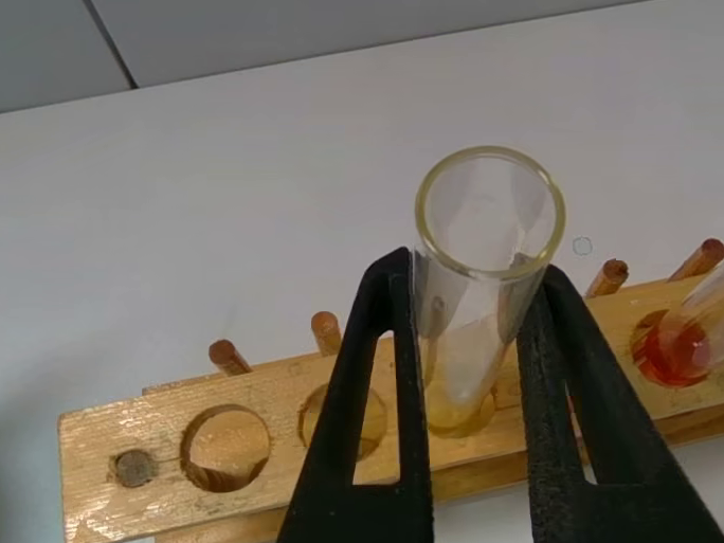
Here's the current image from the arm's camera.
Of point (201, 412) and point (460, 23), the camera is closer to point (201, 412).
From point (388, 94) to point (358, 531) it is 28 centimeters.
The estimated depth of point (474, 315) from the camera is 11 centimeters.
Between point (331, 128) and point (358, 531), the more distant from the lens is point (331, 128).
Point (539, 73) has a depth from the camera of 33 centimeters.
